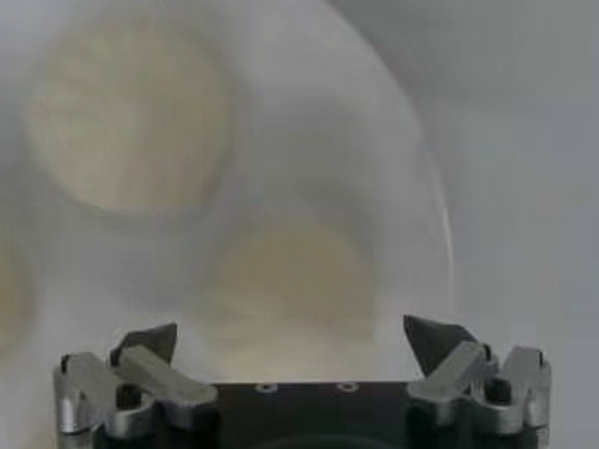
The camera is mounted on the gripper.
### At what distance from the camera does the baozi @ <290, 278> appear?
around 10.4 inches

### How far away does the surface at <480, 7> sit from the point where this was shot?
around 11.7 inches

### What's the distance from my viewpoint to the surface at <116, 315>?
around 9.3 inches

